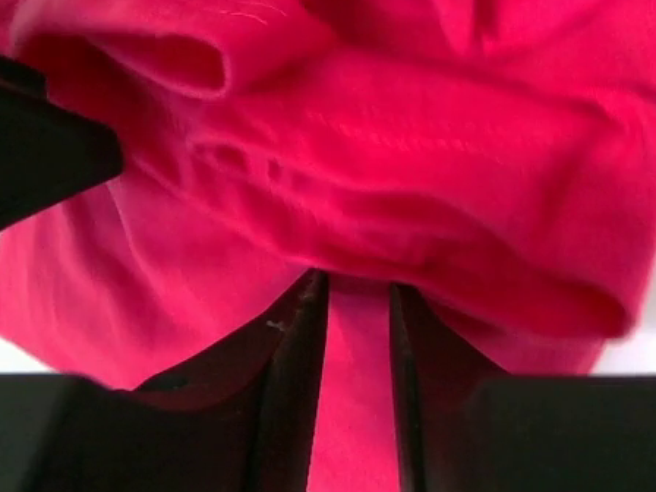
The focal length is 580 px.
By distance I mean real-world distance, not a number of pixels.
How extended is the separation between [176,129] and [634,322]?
0.393 feet

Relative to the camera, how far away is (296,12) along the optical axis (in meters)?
0.12

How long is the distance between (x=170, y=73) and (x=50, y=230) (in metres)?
0.09

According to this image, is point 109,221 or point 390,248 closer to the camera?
point 390,248

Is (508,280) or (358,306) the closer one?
(508,280)

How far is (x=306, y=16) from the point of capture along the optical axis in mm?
122

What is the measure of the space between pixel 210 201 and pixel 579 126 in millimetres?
92

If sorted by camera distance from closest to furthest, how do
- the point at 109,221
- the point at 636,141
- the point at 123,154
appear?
the point at 636,141 → the point at 123,154 → the point at 109,221

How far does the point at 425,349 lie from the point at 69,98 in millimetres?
118

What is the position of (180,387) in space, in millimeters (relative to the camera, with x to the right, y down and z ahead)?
(-19, 18, 75)

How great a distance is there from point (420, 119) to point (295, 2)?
3.8 cm

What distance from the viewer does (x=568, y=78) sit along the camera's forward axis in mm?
123

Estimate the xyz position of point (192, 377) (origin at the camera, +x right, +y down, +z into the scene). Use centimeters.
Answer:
(-1.8, 1.8, 8.1)

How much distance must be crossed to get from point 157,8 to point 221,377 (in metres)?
0.08

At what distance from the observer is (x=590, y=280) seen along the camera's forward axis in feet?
0.39

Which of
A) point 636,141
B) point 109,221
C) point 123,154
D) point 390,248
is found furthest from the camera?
point 109,221

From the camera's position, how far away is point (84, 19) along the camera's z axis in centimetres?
12.6

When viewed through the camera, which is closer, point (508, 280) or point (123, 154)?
point (508, 280)

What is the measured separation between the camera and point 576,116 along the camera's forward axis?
11.8 centimetres

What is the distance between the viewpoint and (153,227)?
163 mm

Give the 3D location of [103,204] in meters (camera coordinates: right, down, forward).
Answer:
(-0.067, -0.013, 0.176)

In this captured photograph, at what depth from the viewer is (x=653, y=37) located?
0.381 feet

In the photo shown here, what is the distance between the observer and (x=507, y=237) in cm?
12.1
